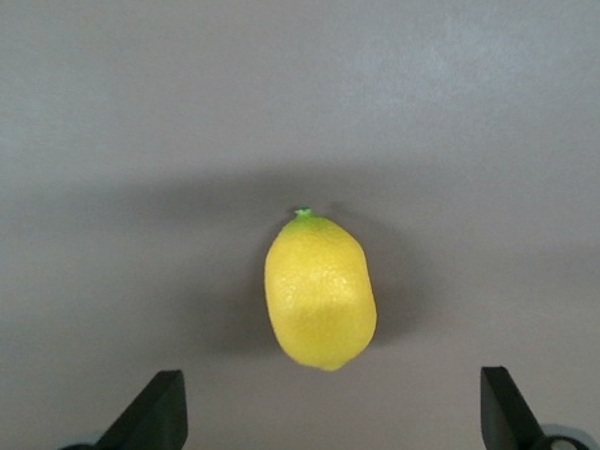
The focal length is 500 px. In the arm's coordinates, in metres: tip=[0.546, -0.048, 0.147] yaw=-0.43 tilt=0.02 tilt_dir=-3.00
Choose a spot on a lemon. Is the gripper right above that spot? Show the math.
Lemon: at (316, 280)
Spot straight below the gripper: (348, 278)
Gap right in the image ≈ -0.017 m
Gap up in the image ≈ 0.000 m
Image right, in the arm's axes = (cos(yaw), sin(yaw)) = (cos(-0.43), sin(-0.43)) = (0.909, -0.417)
Image up, in the arm's axes = (-sin(yaw), cos(yaw)) = (0.417, 0.909)
Move = gap right × image right + gap up × image up = -0.017 × (0.909, -0.417) + 0.000 × (0.417, 0.909) = (-0.015, 0.007) m
Target = tip + move = (0.546, -0.048) + (-0.015, 0.007) = (0.531, -0.041) m
Length of the move = √((-0.015)² + 0.007²) = 0.017 m
Lined up (within 0.02 m)? 0.017 < 0.02, so yes
